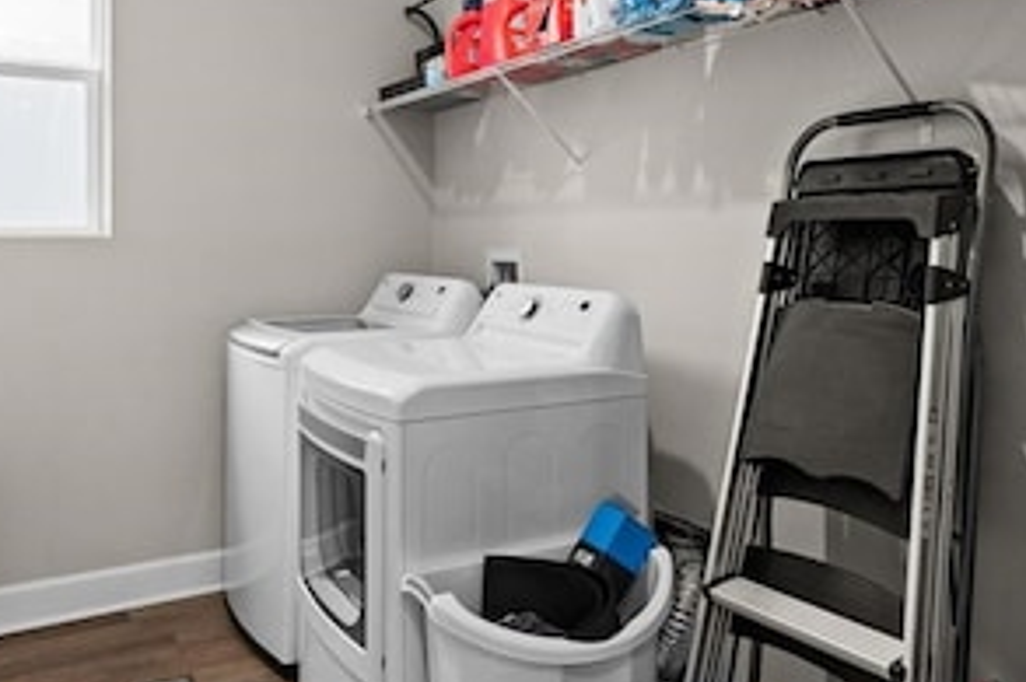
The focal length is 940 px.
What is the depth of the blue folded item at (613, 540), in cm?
193.0
